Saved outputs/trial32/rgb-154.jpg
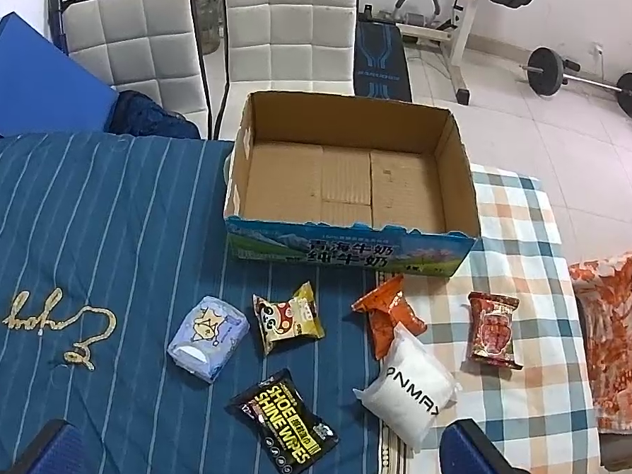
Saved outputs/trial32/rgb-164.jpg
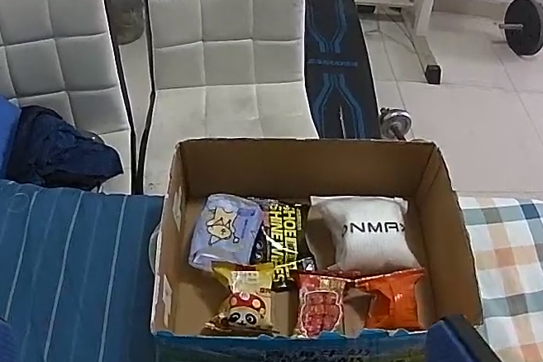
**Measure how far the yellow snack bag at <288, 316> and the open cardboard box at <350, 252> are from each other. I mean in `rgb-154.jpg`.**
Approximately 119 mm

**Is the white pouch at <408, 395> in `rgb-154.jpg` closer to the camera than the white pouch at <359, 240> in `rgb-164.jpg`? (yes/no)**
Yes

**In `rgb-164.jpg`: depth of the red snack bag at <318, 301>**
Approximately 548 mm

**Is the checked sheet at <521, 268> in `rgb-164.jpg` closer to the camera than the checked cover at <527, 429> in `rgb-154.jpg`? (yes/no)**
No

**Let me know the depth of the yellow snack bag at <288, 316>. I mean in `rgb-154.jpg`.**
Approximately 538 mm

